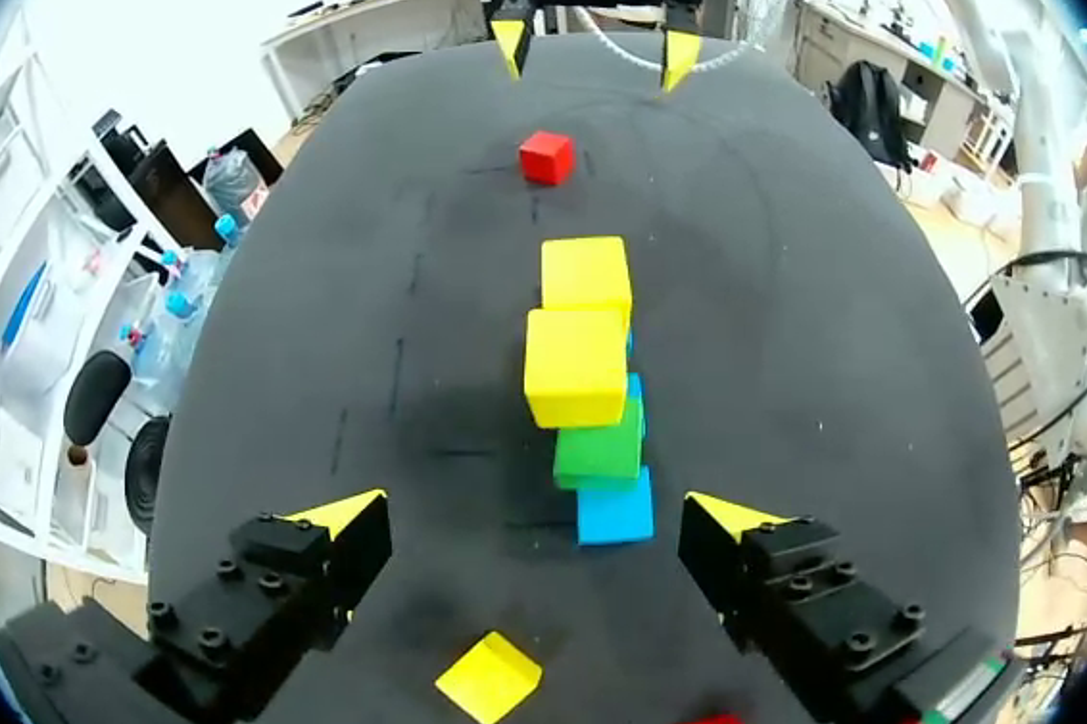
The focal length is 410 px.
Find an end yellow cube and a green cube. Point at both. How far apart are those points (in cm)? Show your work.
End yellow cube: at (584, 273), depth ~ 13.7 cm
Green cube: at (594, 456), depth ~ 13.5 cm
Gap across the image ~ 6.3 cm
Depth gap = 13.7 - 13.5 = 0.2 cm
Straight-line distance = sqrt(gap across the image**2 + depth gap**2) = sqrt(6.3**2 + 0.2**2) = 6.3 cm
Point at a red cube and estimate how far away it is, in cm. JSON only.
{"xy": [546, 154], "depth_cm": 27.3}
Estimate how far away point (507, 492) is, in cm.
19.0
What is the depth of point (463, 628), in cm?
15.7
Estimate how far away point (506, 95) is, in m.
0.392
